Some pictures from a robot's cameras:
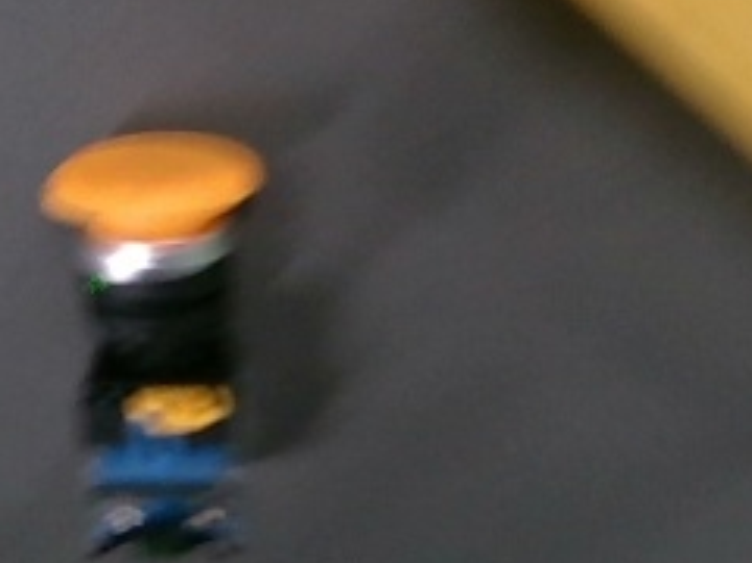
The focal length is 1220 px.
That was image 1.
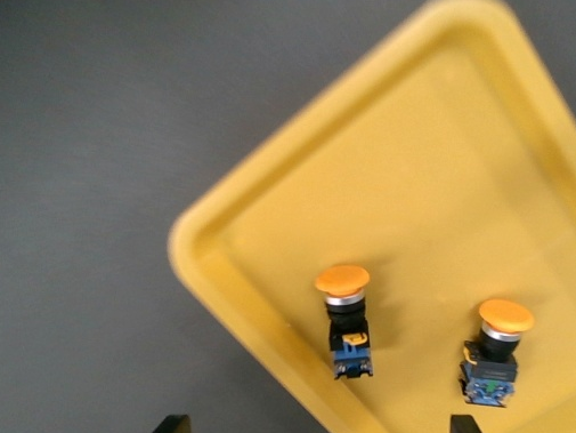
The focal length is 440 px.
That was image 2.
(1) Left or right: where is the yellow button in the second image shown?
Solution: right
